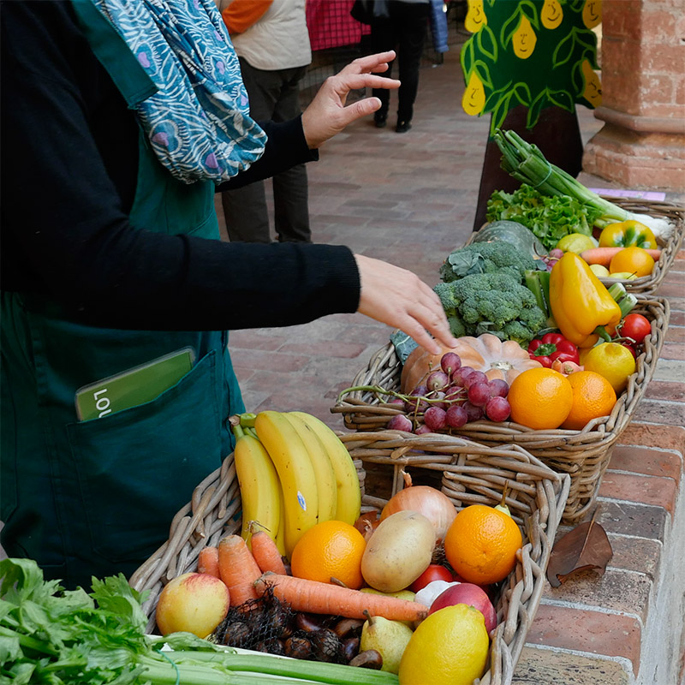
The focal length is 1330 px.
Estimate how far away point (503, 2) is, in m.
2.84
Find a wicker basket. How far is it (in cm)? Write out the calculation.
Location: (539, 443)
Edges: (331, 410), (632, 415)
Size in pixels = √((632 - 331)² + (415 - 410)²) = 301 px
Real size ≈ 35.7 cm
Distance from the camera = focal length × real size / size in pixels = 1330 × 35.7 / 301 = 157.7 cm
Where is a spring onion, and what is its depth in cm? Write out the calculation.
Location: (564, 183)
Edges: (492, 135), (667, 238)
Size in pixels = √((667 - 492)² + (238 - 135)²) = 203 px
Real size ≈ 38.0 cm
Distance from the camera = focal length × real size / size in pixels = 1330 × 38.0 / 203 = 249.0 cm
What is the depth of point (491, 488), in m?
1.50
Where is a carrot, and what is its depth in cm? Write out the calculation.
Location: (338, 598)
Edges: (254, 585), (425, 616)
Size in pixels = √((425 - 254)² + (616 - 585)²) = 174 px
Real size ≈ 17.5 cm
Distance from the camera = focal length × real size / size in pixels = 1330 × 17.5 / 174 = 133.8 cm
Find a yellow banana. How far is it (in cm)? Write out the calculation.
Location: (290, 474)
Edges: (271, 411), (304, 533)
Size in pixels = √((304 - 271)² + (533 - 411)²) = 126 px
Real size ≈ 13.9 cm
Distance from the camera = focal length × real size / size in pixels = 1330 × 13.9 / 126 = 146.7 cm
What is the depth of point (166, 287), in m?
1.28
